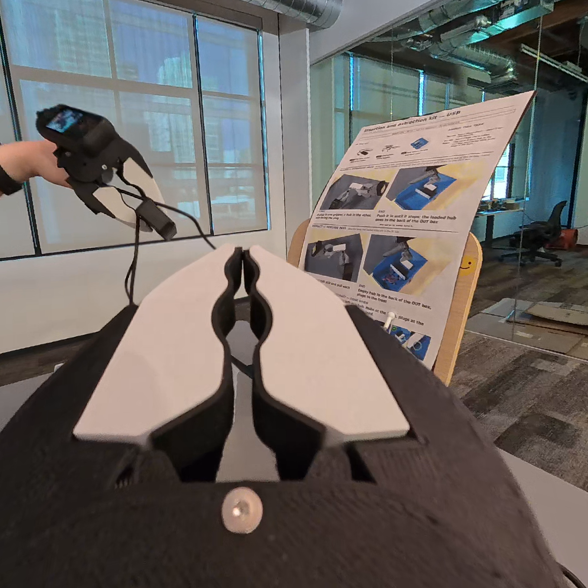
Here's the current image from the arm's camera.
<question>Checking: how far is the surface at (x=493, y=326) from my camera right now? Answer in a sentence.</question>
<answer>From the viewpoint of this photo, the surface at (x=493, y=326) is 304.2 centimeters away.</answer>
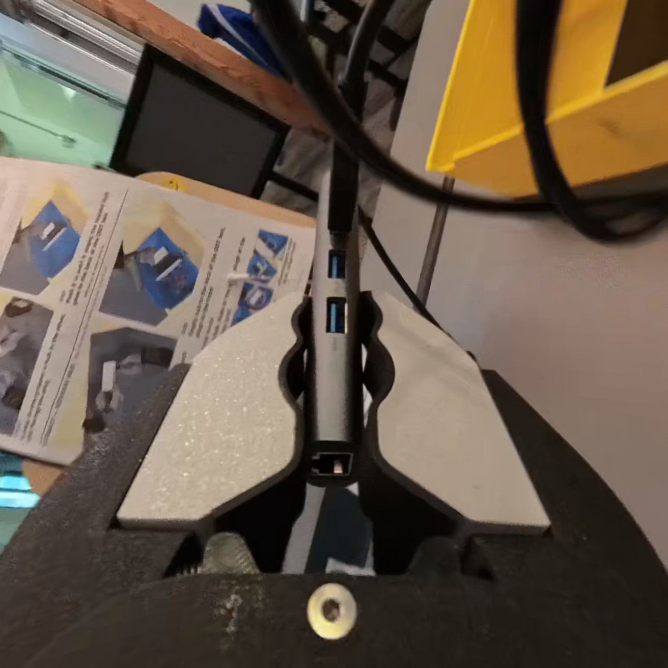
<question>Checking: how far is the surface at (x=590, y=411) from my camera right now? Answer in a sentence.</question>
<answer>From the viewpoint of this photo, the surface at (x=590, y=411) is 29.4 centimeters away.</answer>
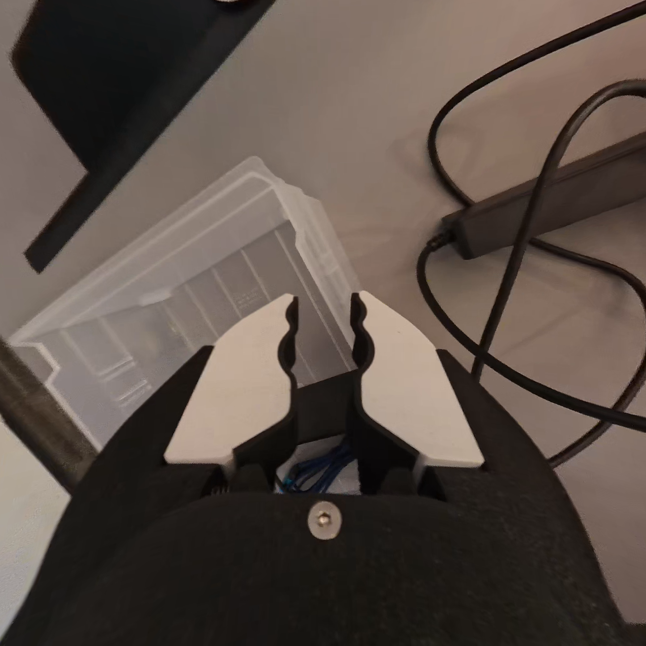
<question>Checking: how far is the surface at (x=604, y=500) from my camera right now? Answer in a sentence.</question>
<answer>From the viewpoint of this photo, the surface at (x=604, y=500) is 23.3 centimeters away.</answer>
